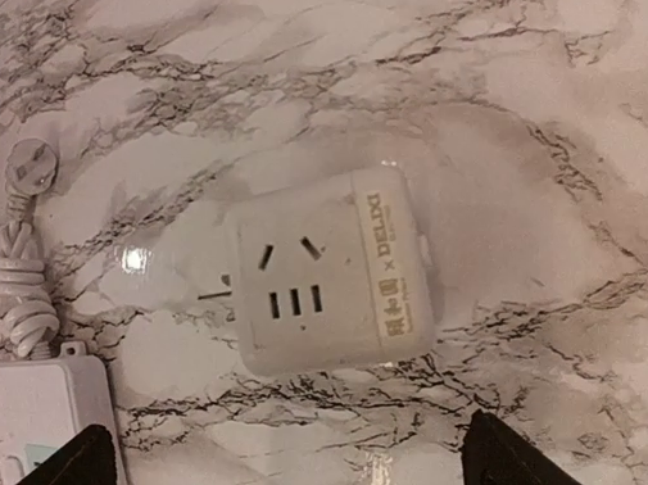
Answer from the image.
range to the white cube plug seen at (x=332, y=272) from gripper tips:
2.0 in.
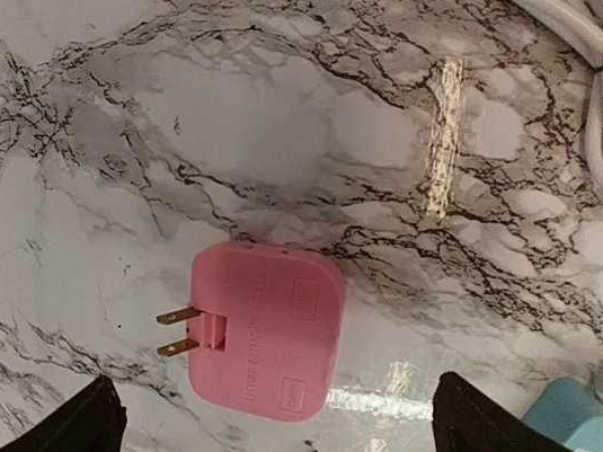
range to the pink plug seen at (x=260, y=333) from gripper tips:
1.4 in.
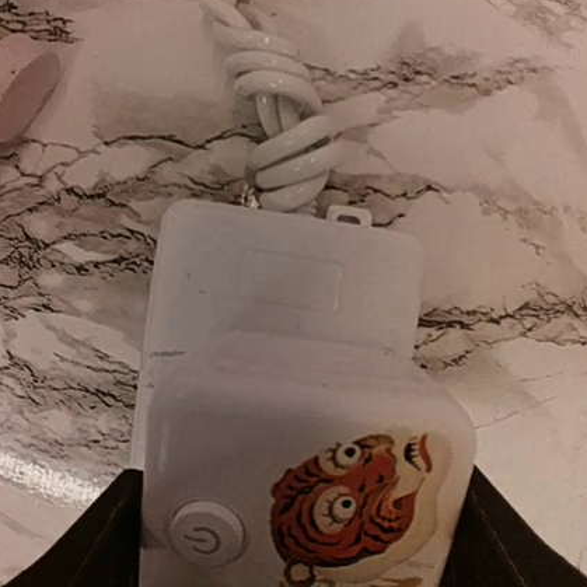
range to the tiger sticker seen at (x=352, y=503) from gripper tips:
1.2 in.
